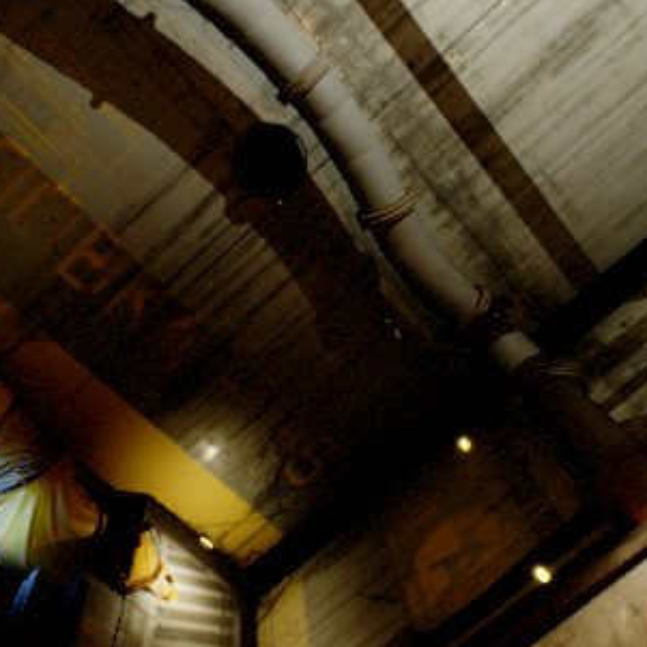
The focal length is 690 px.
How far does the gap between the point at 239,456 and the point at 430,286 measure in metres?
3.56

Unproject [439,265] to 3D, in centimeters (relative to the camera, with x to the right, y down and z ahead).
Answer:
(123, -60, 715)

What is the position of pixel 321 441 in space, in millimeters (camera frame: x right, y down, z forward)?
(-9, 1565, 9031)

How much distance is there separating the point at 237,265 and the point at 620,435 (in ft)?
15.0

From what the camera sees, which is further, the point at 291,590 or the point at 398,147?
the point at 291,590

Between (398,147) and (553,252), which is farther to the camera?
(553,252)

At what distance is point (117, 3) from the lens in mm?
7124

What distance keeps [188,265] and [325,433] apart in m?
2.81

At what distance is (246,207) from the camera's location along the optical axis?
7.93 meters

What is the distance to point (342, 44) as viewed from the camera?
24.5 feet

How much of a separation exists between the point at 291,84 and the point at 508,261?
363 centimetres

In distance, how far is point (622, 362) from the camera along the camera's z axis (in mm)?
7516

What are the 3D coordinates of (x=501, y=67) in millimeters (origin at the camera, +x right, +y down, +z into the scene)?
(2013, -2855, 7700)

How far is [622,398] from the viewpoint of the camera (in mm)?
7103

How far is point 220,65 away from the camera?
7409mm

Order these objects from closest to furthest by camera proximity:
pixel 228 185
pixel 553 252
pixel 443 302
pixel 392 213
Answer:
pixel 392 213 → pixel 443 302 → pixel 228 185 → pixel 553 252

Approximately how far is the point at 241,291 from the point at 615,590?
20.3 feet

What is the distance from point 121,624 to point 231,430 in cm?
269

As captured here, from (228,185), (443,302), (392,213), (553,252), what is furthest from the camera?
(553,252)

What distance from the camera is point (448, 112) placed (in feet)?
25.6

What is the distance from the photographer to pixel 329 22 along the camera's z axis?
7.37m

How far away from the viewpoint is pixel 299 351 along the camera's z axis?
8575 mm

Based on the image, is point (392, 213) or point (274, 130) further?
point (274, 130)
